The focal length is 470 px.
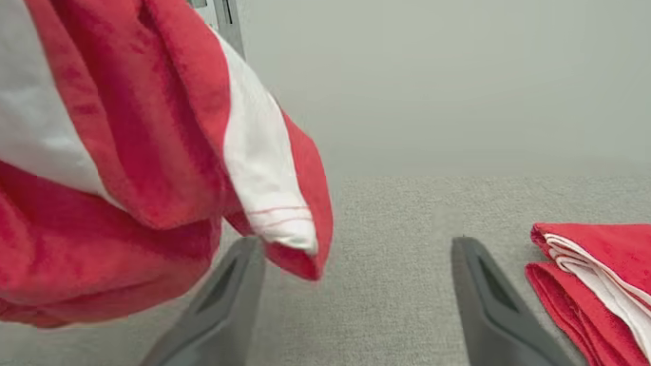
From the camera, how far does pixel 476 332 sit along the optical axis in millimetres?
86

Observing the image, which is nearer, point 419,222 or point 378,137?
point 419,222

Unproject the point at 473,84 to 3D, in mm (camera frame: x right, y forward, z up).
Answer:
(224, 718, 150)

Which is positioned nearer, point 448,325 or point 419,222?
point 448,325

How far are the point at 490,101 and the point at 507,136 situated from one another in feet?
0.227

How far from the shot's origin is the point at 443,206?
0.399 m

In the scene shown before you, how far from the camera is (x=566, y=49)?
0.690 metres

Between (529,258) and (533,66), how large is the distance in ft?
1.533

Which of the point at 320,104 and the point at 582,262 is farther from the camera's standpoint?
the point at 320,104

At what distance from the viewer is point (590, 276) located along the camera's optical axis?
281mm

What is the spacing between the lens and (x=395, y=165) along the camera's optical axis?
2.581ft

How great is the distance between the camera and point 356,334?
0.277m

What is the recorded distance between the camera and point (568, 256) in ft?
0.969

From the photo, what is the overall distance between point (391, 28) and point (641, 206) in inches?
16.51

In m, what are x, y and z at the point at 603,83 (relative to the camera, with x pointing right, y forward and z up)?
(0.422, 0.711, 0.152)

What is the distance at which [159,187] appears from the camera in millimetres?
155

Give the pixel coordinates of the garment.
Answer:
(17,158)

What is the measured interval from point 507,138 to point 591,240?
48.6 cm
